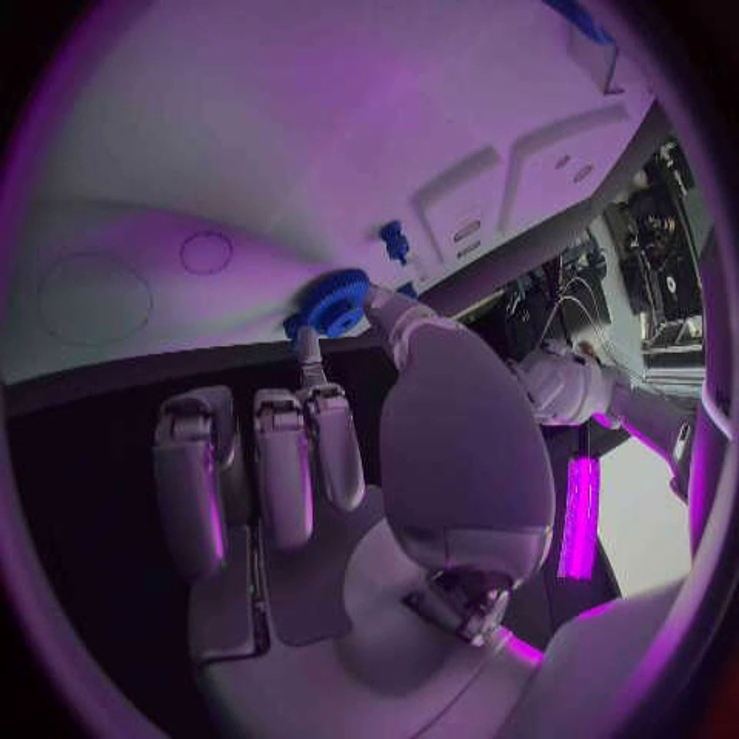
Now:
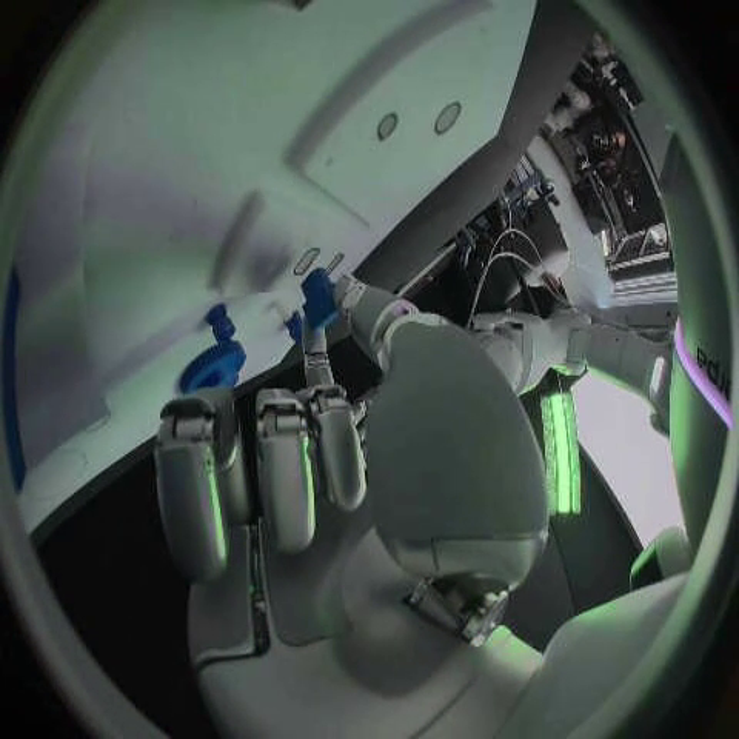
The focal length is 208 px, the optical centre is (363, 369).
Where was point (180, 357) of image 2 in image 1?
[342, 251]
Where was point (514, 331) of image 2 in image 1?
[578, 366]
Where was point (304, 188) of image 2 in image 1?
[511, 171]
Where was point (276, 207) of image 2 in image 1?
[498, 171]
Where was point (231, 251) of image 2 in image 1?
[462, 178]
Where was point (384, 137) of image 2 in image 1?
[556, 168]
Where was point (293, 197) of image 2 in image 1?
[505, 173]
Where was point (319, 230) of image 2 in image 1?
[491, 210]
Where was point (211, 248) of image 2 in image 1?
[461, 162]
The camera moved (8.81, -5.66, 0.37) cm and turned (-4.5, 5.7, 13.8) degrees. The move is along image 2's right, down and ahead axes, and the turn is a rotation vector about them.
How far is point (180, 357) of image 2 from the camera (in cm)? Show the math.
Match in image 1: (342, 251)
Lens distortion: too large to triangulate
Depth by eye ≈ 11.3 cm
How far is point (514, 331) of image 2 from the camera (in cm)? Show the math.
Match in image 1: (578, 366)
Lens distortion: too large to triangulate
Depth by eye ≈ 24.7 cm
